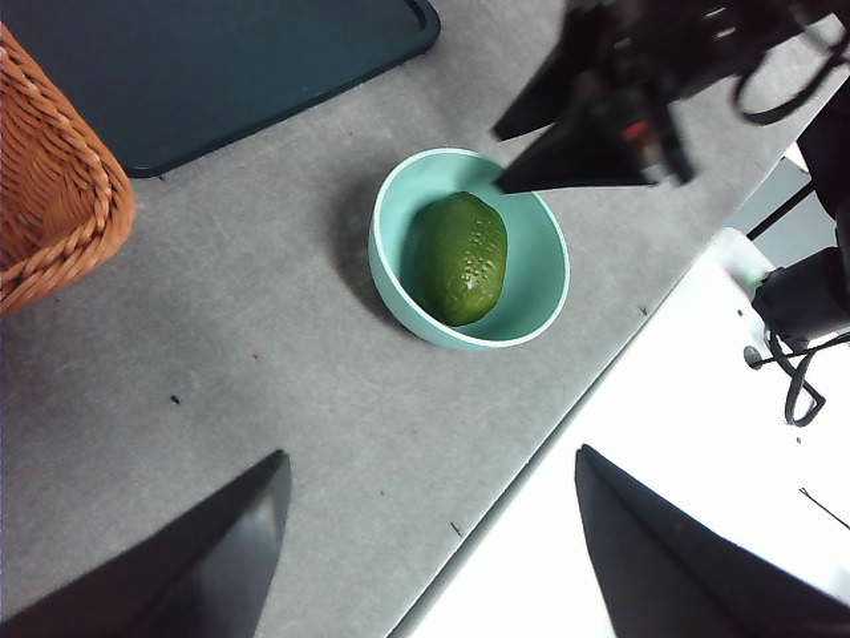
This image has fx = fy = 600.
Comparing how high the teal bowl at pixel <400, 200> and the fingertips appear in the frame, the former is higher.
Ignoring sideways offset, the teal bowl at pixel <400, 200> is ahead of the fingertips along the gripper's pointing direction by 25.5 centimeters.
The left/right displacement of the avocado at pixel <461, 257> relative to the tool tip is 1.4 centimeters to the right.
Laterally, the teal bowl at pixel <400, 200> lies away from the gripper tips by 2.2 centimeters to the left.
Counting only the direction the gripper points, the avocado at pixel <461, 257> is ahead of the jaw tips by 22.4 centimeters.
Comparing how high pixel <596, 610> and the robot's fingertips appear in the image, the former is lower.
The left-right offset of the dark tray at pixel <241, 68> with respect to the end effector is 11.9 centimeters to the left.
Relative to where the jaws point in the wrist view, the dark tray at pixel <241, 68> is 8.5 centimeters up.
